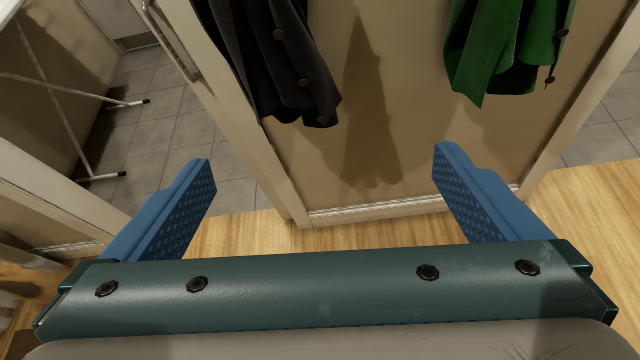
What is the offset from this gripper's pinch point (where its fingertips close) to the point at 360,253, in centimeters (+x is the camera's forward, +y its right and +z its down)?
(-8.8, 0.9, 2.3)

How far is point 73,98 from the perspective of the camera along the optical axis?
219.9 centimetres

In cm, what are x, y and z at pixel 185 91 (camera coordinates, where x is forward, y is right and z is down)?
(232.1, -96.4, -63.4)

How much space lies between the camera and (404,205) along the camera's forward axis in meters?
1.41

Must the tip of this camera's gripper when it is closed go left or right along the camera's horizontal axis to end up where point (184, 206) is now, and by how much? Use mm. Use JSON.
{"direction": "left", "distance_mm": 56}

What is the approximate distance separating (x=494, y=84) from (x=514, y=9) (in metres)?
0.27

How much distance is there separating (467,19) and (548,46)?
16.3 cm

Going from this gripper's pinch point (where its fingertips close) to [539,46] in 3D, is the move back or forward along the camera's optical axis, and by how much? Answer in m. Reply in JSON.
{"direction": "forward", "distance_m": 0.402}

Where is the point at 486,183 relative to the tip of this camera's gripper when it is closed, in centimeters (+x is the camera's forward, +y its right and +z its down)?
(-4.4, 6.1, 0.7)

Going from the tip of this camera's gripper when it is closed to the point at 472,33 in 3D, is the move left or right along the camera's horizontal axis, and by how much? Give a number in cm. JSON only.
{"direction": "right", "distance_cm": 28.5}

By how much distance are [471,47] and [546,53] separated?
0.12 m

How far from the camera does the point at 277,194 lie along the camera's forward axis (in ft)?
4.58

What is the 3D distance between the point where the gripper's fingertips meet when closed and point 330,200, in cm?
121.8

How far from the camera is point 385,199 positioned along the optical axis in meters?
1.39

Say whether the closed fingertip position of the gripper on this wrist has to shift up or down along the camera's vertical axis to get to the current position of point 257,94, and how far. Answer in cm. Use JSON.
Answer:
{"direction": "up", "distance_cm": 15.8}

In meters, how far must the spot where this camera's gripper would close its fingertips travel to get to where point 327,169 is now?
1.01

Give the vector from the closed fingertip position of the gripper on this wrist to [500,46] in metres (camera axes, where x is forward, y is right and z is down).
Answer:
(0.390, 0.308, -0.222)

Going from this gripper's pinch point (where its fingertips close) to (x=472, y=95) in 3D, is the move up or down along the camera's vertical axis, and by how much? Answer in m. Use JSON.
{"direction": "up", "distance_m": 0.168}

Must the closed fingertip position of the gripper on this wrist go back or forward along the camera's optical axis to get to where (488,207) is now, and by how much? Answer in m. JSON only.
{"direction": "back", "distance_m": 0.055}

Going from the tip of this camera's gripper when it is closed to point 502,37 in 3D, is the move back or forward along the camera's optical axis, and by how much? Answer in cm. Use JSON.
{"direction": "forward", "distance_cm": 37.9}
